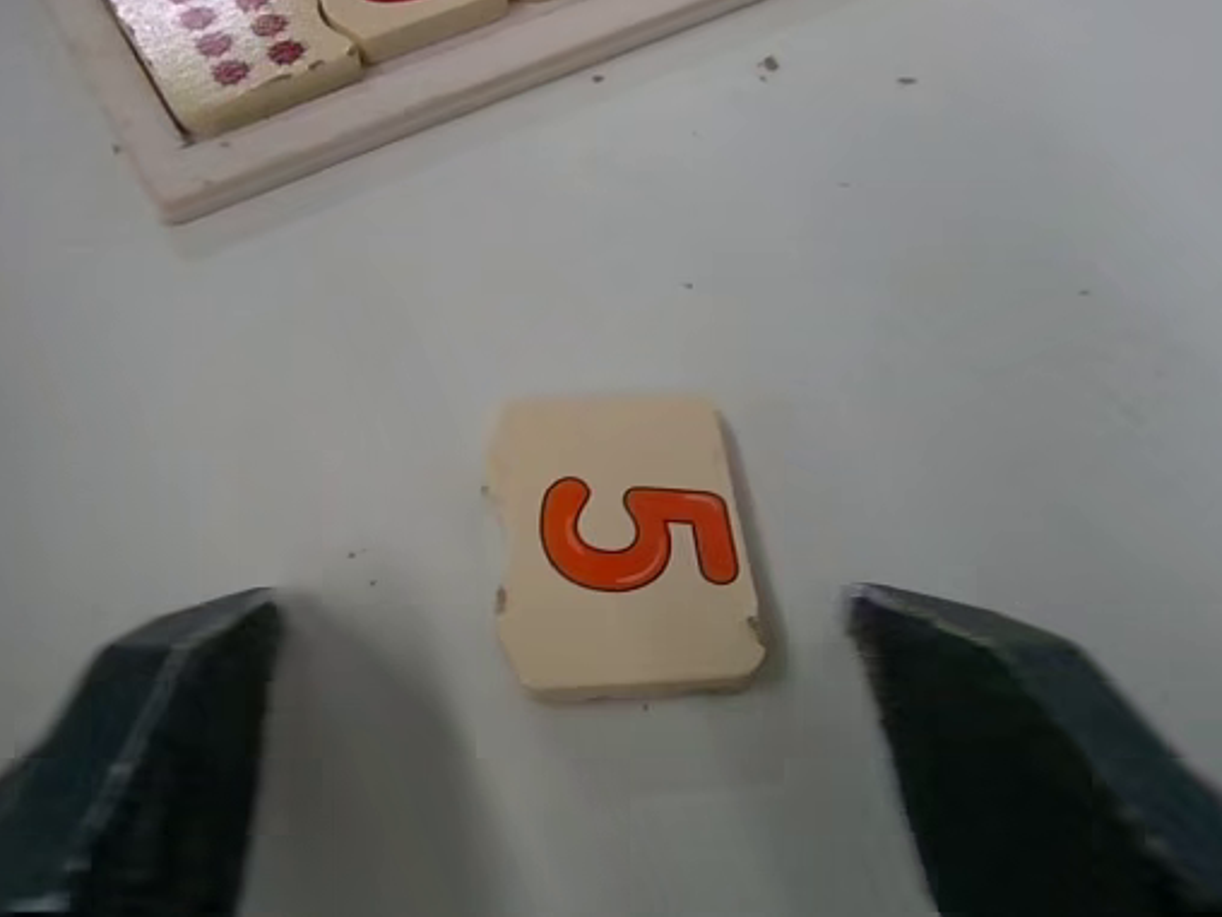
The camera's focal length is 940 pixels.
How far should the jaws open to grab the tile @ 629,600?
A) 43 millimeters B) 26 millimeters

B

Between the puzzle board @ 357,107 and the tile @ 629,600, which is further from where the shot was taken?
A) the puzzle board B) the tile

A

